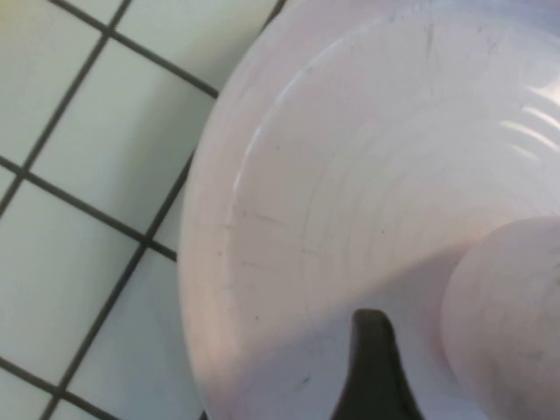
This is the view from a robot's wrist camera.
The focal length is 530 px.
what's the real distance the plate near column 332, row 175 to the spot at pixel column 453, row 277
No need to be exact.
5 cm
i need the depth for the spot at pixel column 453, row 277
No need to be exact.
18 cm
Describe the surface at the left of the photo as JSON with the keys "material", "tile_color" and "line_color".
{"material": "tile or tile-patterned surface", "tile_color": "white", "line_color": "dark"}
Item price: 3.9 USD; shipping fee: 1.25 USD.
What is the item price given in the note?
3.9 USD
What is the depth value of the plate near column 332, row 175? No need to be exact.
18 cm
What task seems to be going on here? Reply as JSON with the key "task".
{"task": "unclear, possibly reaching for or handling a round pale object"}
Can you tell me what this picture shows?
A close-up of a round, pale pinkish plastic-looking item with a raised rounded part, resting on a white surface with a dark grid, with a dark finger-like shape at the bottom edge.
